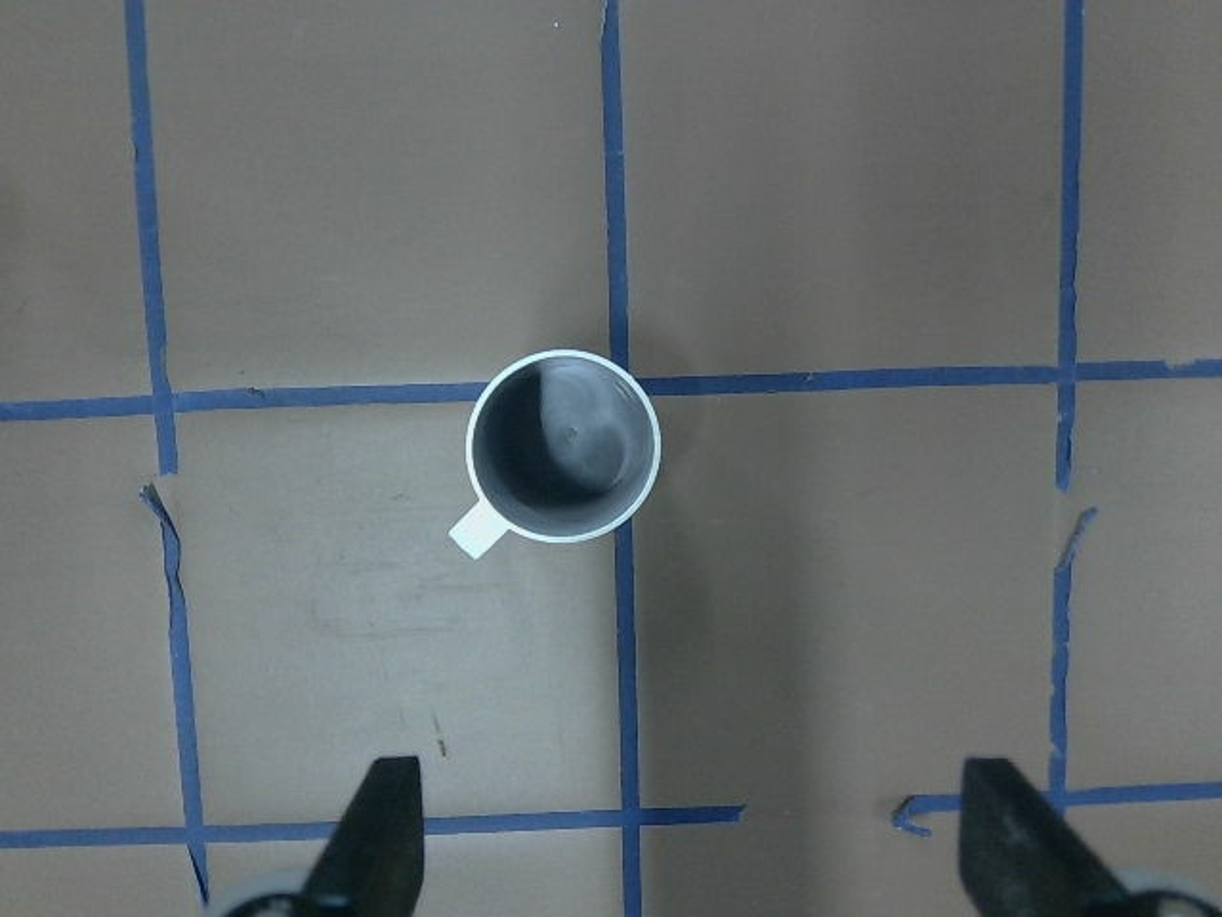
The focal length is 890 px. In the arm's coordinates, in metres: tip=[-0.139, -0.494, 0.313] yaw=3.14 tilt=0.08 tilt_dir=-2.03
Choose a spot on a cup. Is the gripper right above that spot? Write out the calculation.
Cup: pixel (562, 430)
Going straight down, the gripper lands at: (624, 541)
Offset right in the image ≈ -0.032 m
Offset up in the image ≈ 0.061 m
Image right, in the arm's axes = (cos(yaw), sin(yaw)) = (cos(3.14), sin(3.14)) = (-1.000, 0.002)
Image up, in the arm's axes = (-sin(yaw), cos(yaw)) = (-0.002, -1.000)
Move = offset right * image right + offset up * image up = -0.032 * (-1.000, 0.002) + 0.061 * (-0.002, -1.000) = (0.032, -0.061) m
Goal = tip + move = (-0.139, -0.494) + (0.032, -0.061) = (-0.107, -0.555) m
Length of the move = sqrt(0.032^2 + (-0.061)^2) = 0.069 m
Lined up (within 0.02 m)? 0.069 >= 0.02, so no
